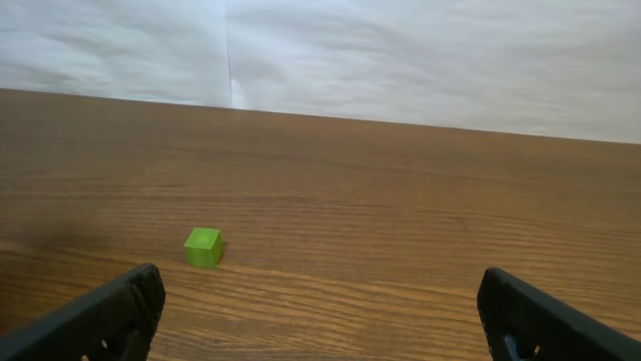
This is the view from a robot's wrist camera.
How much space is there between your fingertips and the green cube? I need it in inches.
9.4 inches.
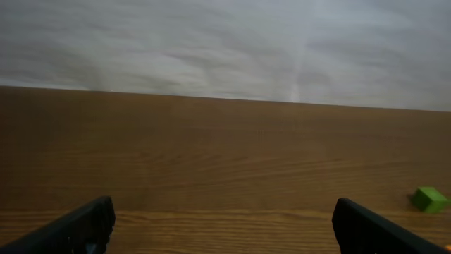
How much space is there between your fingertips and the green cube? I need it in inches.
15.5 inches.
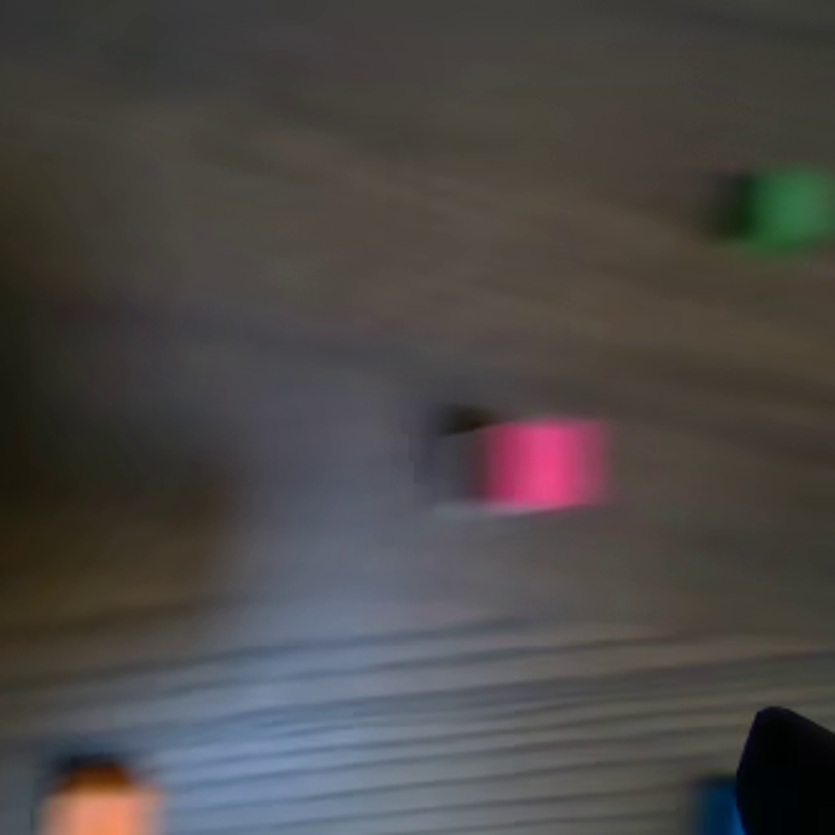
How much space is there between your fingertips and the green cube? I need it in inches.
12.8 inches.
